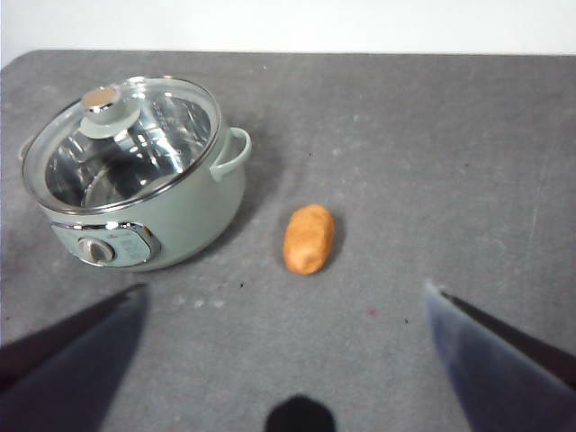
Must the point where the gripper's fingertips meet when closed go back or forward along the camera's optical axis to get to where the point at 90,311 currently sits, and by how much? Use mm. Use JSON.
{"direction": "back", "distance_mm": 30}

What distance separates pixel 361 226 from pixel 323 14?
0.44 meters

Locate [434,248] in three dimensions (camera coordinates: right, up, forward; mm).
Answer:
(166, -41, 486)

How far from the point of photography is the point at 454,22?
688 millimetres

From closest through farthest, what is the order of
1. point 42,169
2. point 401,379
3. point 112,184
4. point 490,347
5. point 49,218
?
point 490,347
point 401,379
point 49,218
point 42,169
point 112,184

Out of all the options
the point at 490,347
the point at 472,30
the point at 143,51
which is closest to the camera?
the point at 490,347

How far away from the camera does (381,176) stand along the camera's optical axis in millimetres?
569

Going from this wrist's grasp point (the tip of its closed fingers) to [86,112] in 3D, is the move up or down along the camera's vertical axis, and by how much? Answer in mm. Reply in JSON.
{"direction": "up", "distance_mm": 137}

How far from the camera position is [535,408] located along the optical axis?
84 mm

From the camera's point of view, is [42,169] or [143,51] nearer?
[42,169]

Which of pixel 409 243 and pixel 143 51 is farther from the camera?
pixel 143 51

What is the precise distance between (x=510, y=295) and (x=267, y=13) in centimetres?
63.4

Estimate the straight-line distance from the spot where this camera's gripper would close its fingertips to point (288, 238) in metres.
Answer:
0.33

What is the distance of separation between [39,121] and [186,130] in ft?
1.32

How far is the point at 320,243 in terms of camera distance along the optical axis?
0.46 m

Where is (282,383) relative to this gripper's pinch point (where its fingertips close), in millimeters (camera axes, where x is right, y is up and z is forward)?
(-13, -147, 282)

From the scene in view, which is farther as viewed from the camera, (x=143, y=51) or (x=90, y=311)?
(x=143, y=51)

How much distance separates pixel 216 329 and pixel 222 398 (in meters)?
0.07

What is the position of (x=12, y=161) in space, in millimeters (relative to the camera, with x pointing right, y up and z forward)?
(-493, 93, 709)

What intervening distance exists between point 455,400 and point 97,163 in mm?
519

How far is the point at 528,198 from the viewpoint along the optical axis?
1.676 feet

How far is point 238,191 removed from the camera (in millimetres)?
523

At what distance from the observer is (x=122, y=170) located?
57.7 cm

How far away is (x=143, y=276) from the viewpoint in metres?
0.52

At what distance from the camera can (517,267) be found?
1.495ft

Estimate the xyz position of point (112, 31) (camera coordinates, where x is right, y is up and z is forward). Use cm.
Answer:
(-39.5, 39.7, 88.4)

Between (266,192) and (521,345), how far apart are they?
502 millimetres
